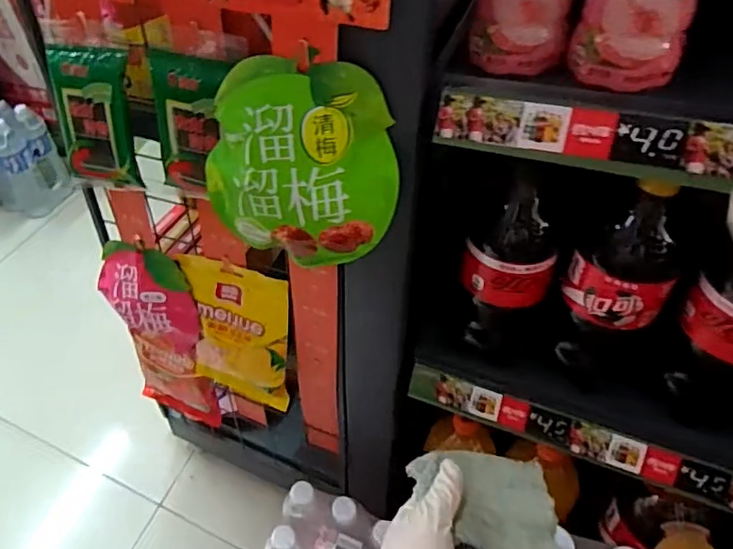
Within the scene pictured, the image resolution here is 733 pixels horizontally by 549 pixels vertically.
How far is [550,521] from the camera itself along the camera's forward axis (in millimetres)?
482

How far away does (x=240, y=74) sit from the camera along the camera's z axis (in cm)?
41.0

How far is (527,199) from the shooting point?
495 mm

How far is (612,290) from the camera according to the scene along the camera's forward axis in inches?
20.01

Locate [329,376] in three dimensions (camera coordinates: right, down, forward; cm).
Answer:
(-4.8, 11.7, 67.7)

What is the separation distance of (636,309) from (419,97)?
26.6 cm

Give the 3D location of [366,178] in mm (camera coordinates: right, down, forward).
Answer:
(-2, -74, 423)

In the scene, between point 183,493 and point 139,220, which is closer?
point 139,220

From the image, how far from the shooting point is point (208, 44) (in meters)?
0.419

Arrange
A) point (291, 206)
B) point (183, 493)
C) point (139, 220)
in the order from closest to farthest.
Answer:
point (291, 206)
point (139, 220)
point (183, 493)

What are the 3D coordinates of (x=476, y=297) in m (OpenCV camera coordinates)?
(0.101, 0.019, 0.569)

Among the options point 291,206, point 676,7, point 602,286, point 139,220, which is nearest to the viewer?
point 676,7

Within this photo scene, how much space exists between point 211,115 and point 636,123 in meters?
0.306

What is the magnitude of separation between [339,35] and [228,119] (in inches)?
4.64

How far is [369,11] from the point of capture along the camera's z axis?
352 mm

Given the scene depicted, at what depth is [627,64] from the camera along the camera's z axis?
36.6 cm

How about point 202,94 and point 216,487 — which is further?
point 216,487

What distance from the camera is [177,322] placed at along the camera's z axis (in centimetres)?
66.4

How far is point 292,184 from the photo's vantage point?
425 millimetres

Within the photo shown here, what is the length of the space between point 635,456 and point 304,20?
50.3 centimetres

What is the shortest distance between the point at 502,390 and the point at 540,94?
31.3 centimetres

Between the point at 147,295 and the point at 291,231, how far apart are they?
28.9 centimetres

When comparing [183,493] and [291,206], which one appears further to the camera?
[183,493]
